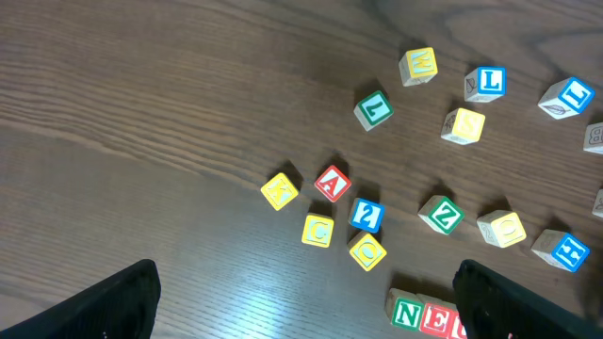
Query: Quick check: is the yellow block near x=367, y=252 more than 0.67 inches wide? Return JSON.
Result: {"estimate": true}
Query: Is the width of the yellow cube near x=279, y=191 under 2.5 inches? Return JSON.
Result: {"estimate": true}
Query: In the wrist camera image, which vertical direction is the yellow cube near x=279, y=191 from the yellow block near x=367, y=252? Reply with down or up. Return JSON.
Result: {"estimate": "up"}
